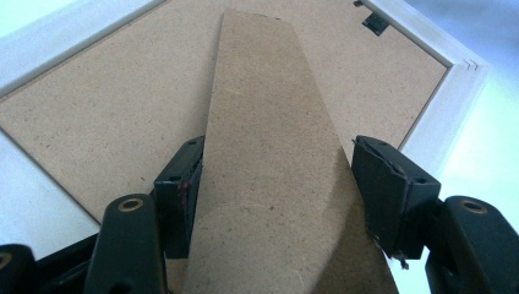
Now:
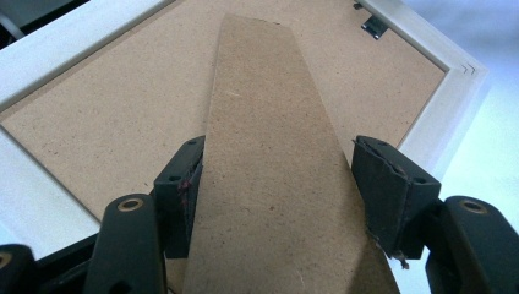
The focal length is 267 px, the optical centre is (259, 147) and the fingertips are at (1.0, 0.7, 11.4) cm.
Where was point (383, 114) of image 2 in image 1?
[387, 109]
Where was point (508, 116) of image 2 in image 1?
[511, 110]
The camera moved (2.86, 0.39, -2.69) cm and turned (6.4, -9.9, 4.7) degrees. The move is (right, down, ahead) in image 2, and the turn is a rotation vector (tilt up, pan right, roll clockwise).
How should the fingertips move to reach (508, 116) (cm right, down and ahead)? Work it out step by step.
Match in image 1: (511, 110)
Lens distortion: small
Corrected for the turn = (511, 110) rotated by (-6.4, 9.9, -4.7) degrees = (607, 109)
Shift in x = 607 - 508 = 99 px
Pixels from centre = 607 - 259 = 348 px
Depth = (focal length × move right - pixels from centre × move ahead) / shift = (267 × 2.86 - 348 × (-2.69)) / 99 = (763.62 - (-936.12)) / 99 = 1699.74 / 99 = 17.2 cm
Right of the camera ≈ 16.2 cm
Down from the camera ≈ -2.0 cm
From the fingertips = (right, down, depth) - fingertips = (16.2, -2.0, 17.2) - (1.0, 0.7, 11.4) = (15.2, -2.7, 5.8) cm
If I closed now, would that point be between the fingertips? no
